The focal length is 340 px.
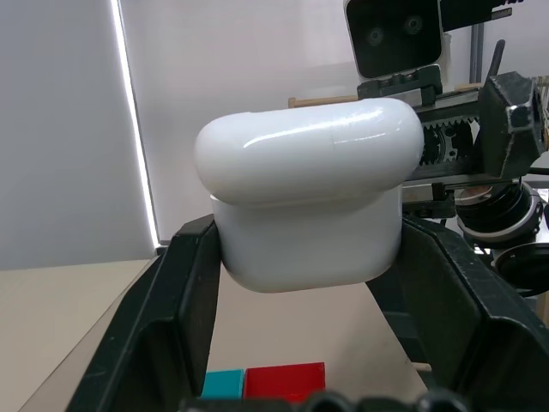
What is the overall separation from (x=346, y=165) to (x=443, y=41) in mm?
113

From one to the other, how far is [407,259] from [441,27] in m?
0.112

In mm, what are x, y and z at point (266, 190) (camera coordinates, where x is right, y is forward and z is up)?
(-2, 76, 4)

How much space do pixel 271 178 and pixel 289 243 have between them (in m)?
0.023

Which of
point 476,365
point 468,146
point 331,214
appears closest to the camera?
point 476,365

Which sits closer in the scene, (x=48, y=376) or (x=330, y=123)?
(x=330, y=123)

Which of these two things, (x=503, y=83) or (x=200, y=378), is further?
(x=503, y=83)

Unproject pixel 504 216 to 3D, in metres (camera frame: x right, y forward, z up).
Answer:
(0.187, 0.271, -0.007)

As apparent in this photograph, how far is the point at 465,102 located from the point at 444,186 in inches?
1.38

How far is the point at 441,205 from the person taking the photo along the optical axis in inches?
5.42

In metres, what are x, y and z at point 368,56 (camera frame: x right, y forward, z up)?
(0.046, 0.163, 0.074)

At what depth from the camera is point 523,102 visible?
0.090 meters

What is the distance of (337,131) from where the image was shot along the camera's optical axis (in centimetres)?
7.2

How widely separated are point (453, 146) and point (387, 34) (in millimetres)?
61

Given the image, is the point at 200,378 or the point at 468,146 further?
the point at 468,146

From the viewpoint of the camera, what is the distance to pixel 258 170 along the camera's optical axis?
7.3 centimetres

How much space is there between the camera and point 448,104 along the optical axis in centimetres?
13.8

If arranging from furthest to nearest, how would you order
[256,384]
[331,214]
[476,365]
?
[256,384]
[331,214]
[476,365]

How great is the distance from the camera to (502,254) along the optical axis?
0.288 m

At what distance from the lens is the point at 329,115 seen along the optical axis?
74 millimetres

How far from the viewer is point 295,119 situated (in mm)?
75

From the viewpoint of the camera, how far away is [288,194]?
0.252ft

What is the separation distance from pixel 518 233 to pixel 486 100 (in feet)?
0.712
